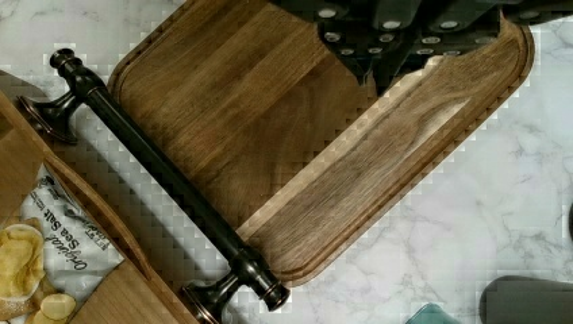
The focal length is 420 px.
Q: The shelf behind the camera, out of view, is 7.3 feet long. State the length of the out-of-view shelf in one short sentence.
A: The shelf is 7.3 feet long.
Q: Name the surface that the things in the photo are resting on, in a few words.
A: A pale, marble-look surface
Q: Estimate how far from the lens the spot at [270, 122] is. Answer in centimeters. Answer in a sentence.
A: Relative to the camera, the spot at [270, 122] sits at a depth of 44 centimetres.
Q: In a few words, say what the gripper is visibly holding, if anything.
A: Nothing visible
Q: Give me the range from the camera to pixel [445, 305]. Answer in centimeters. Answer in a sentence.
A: Pixel [445, 305] has a depth from the camera of 42 centimetres.
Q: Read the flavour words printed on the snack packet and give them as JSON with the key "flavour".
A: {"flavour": "Original Sea Salt"}
